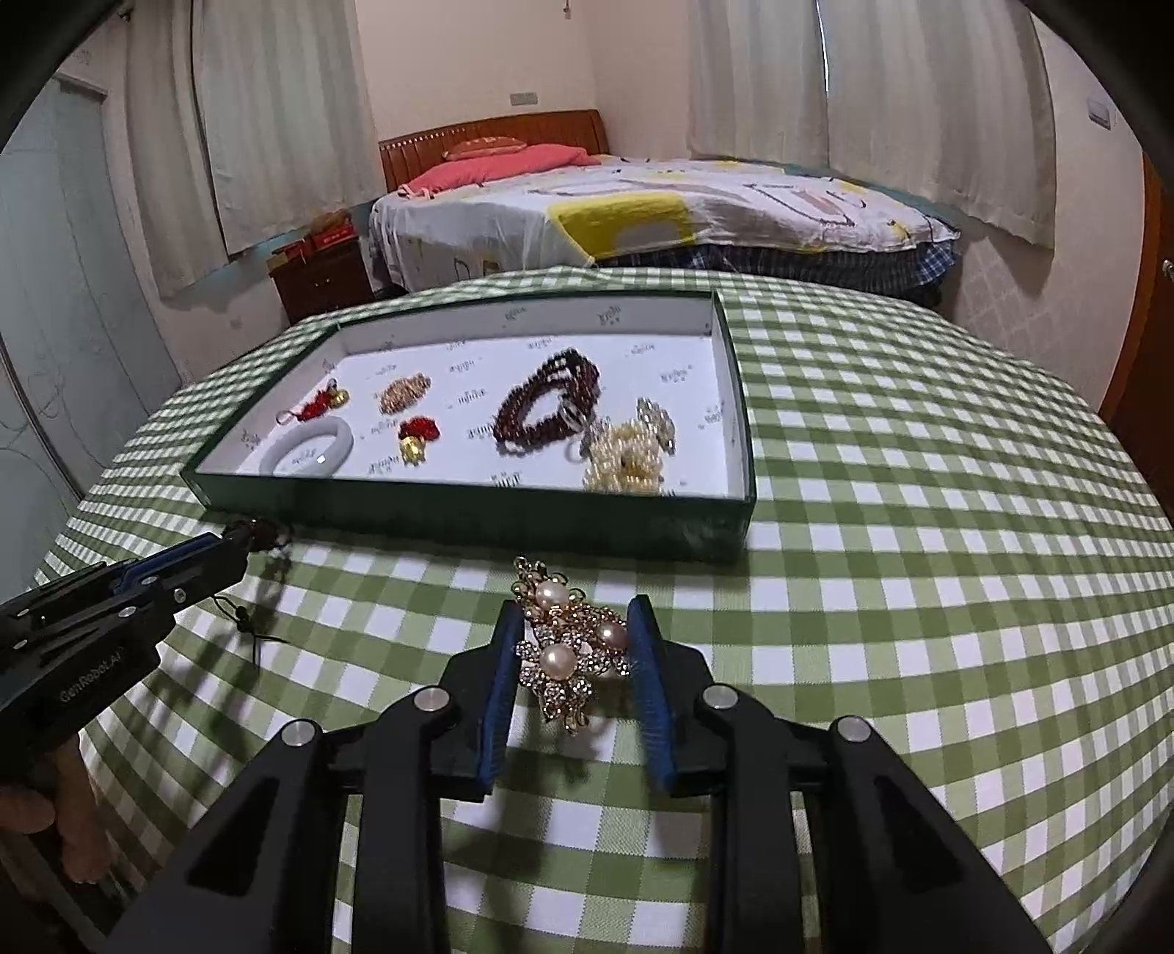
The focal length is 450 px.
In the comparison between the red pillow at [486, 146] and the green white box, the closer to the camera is the green white box.
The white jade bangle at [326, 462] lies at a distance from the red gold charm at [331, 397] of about 0.094 metres.
